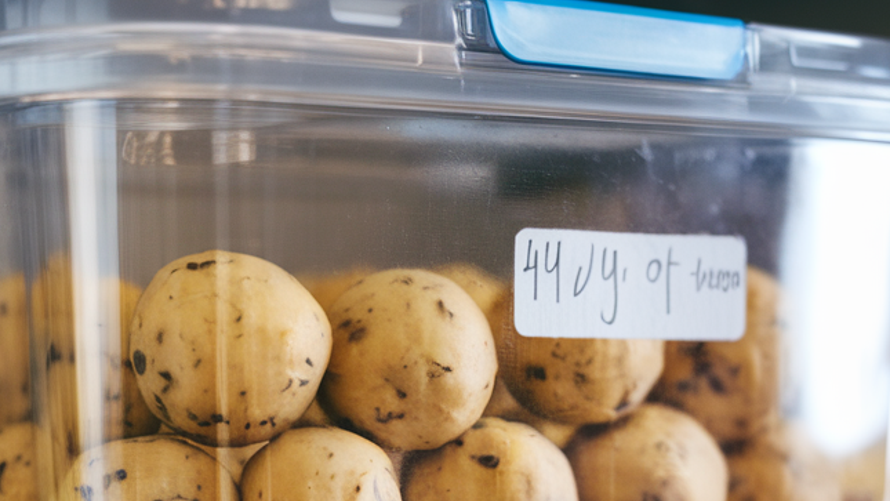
<question>Estimate how far from the lens the blue plastic latch is. In inches, please. A rough figure will do. Spell it out.</question>
<answer>Sixteen inches</answer>
<question>Range to the clear plastic container at (347, 380), in inches? A rough figure will do. Spell it out.</question>
<answer>Sixteen inches</answer>
<question>How much distance separates the camera from the plastic container lid at (356, 61), in inches? A rough figure will do. Spell it out.</question>
<answer>Fifteen inches</answer>
<question>How distant is the clear plastic container at (347, 380) from the blue plastic latch at (616, 35), in inches? A rough figure will do. Spell it out.</question>
<answer>Four inches</answer>
<question>Which one is deeper in the image, point (714, 127) or point (131, 126)?</question>
<answer>Point (714, 127)</answer>
<question>what is distance of point (104, 476) to the camera
In inches, please. A rough figure will do. Spell it out.</question>
<answer>Fifteen inches</answer>
<question>I need the actual distance from the plastic container lid at (356, 61) to point (104, 476), not the on-screen one. In inches, please. A rough figure will do. Spell it out.</question>
<answer>Four inches</answer>
<question>Please tell me the depth of point (345, 287) as seen from the camera. In inches, please. A rough figure will do. Spell it out.</question>
<answer>Sixteen inches</answer>
